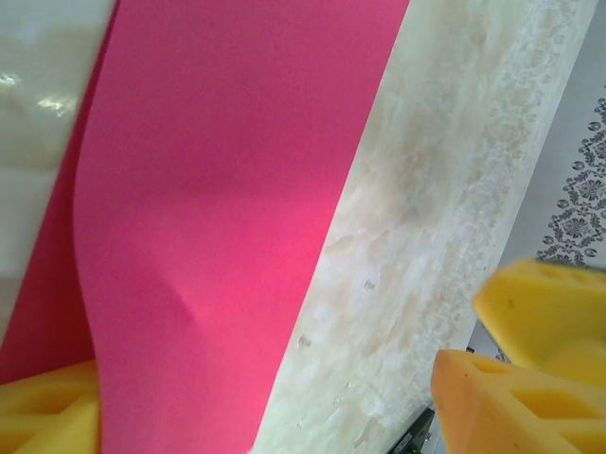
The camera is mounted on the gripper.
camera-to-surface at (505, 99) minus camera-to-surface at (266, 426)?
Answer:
Measured from the camera, the surface at (505, 99) sits behind the surface at (266, 426) by 12 centimetres.
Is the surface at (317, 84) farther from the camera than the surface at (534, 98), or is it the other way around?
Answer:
Of the surface at (317, 84) and the surface at (534, 98), the one sitting further away is the surface at (534, 98).
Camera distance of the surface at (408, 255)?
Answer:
The estimated depth of the surface at (408, 255) from the camera is 23 centimetres.
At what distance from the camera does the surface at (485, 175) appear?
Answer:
In this image, the depth of the surface at (485, 175) is roughly 31 centimetres.
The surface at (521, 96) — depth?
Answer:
The photo places the surface at (521, 96) at a depth of 32 centimetres.
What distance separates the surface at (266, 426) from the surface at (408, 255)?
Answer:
The actual distance between the surface at (266, 426) and the surface at (408, 255) is close to 13 centimetres.
